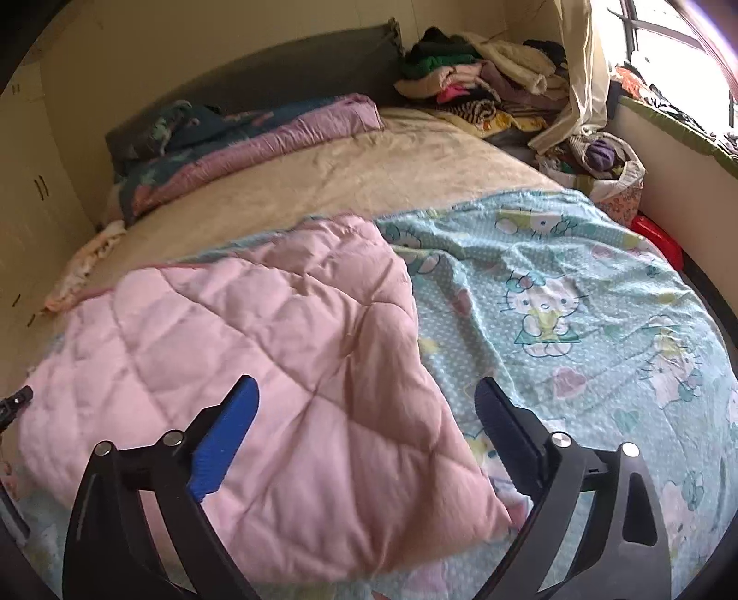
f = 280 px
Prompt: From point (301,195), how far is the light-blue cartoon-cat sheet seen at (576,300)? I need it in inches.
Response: 21.1

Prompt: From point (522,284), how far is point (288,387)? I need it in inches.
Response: 9.9

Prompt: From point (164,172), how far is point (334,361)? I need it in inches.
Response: 47.9

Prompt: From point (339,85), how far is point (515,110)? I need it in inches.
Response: 39.9

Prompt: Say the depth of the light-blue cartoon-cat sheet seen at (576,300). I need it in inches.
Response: 9.5

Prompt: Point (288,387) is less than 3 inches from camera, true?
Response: No.

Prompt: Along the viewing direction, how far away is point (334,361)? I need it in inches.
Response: 6.3

